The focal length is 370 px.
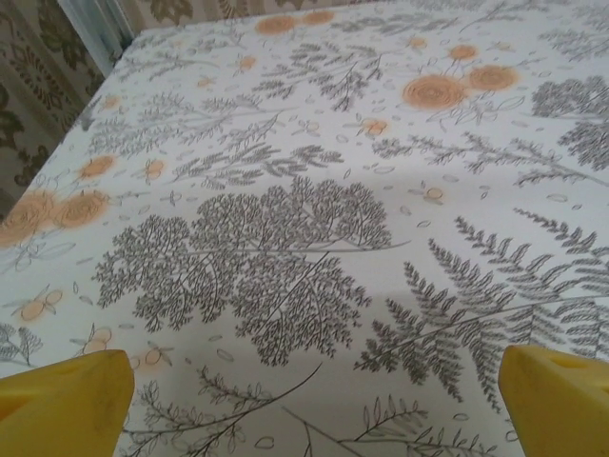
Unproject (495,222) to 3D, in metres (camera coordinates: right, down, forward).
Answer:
(0.092, -0.003, 0.181)

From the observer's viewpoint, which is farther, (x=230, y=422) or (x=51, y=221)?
(x=51, y=221)

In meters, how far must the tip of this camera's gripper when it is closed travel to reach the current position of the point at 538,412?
0.050

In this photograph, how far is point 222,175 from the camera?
23.1 centimetres

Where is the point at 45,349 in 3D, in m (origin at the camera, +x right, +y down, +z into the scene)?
(-0.125, 0.057, 0.174)

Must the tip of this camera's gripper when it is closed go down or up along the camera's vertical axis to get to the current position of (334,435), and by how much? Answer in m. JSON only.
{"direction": "down", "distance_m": 0.041}

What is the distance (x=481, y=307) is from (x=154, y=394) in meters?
0.142

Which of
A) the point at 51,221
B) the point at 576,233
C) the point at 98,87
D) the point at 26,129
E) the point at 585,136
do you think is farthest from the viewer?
the point at 98,87

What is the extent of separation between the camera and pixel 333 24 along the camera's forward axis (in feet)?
1.095

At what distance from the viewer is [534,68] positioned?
0.252 meters

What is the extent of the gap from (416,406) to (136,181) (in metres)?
0.207

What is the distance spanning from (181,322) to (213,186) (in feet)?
0.288

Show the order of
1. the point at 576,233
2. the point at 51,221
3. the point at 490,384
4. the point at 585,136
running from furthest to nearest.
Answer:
the point at 51,221 → the point at 585,136 → the point at 576,233 → the point at 490,384

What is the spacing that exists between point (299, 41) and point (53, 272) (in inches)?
10.23

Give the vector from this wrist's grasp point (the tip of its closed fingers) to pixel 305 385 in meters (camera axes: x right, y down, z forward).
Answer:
(-0.003, 0.028, 0.053)

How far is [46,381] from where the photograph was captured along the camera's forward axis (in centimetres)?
7.4

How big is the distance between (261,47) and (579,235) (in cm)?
28.2

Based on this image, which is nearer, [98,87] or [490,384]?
[490,384]

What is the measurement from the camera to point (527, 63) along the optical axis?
0.256 meters

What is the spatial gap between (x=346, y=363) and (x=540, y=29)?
0.294 metres

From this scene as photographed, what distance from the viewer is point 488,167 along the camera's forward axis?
20.3cm

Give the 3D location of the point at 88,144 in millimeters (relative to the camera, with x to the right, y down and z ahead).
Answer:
(-164, -63, 274)

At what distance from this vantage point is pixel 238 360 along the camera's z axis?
0.157m

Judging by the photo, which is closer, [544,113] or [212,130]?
[544,113]

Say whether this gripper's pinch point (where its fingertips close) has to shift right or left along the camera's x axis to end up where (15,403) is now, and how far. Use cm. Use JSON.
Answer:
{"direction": "left", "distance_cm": 5.8}

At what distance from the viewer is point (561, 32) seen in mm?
273

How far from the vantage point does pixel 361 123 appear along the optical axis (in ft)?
0.794
